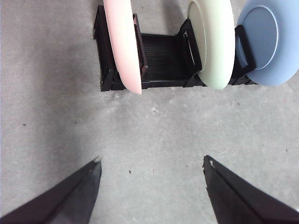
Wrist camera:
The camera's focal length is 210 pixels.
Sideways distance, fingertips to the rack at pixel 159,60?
13 millimeters right
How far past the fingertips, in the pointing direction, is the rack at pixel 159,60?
about 346 millimeters
